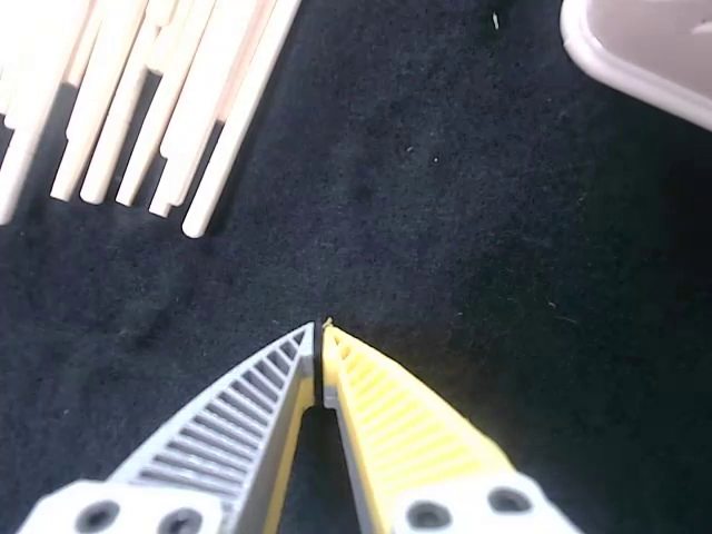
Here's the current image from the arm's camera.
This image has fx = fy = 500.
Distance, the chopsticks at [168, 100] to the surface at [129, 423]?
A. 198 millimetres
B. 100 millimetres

B.

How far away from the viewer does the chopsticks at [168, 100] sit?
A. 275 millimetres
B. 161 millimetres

B.

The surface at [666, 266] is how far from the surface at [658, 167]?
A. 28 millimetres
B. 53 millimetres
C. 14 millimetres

A.

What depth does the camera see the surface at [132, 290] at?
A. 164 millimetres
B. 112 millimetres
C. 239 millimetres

A.

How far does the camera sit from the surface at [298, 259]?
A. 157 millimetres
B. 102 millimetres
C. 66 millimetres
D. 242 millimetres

A.

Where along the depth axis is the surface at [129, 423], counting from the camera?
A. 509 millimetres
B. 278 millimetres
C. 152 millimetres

C.

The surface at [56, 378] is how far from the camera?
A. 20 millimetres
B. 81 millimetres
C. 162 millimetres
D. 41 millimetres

C.

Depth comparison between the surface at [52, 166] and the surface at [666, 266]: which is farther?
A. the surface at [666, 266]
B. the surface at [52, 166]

B.

